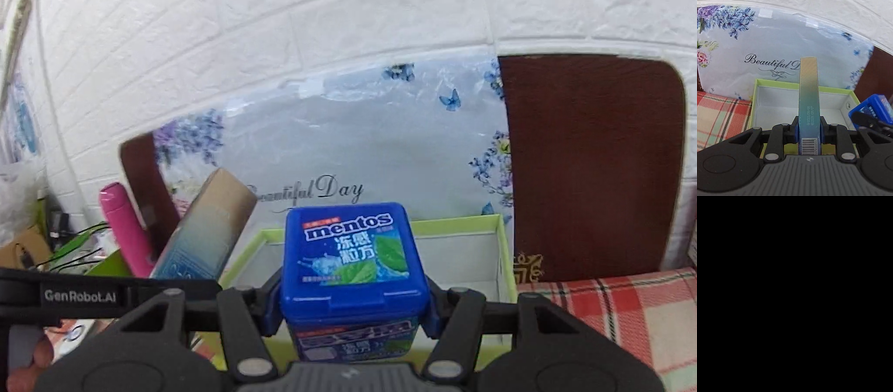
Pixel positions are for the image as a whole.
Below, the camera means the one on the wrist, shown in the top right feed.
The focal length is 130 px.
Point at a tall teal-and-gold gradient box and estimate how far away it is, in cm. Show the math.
Location: (809, 98)
Edges: (798, 106), (819, 106)
Span in the image = 819 - 798 = 21 px
True span ~ 2.0 cm
Distance from the camera = focal length * true span / span in the image = 130 * 2.0 / 21 = 12.4 cm
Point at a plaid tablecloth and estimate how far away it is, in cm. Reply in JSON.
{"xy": [706, 114], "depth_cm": 25.6}
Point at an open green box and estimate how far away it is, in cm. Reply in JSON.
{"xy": [753, 101], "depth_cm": 24.2}
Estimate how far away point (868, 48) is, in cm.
32.3
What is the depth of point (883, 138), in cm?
7.5
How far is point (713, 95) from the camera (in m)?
0.317
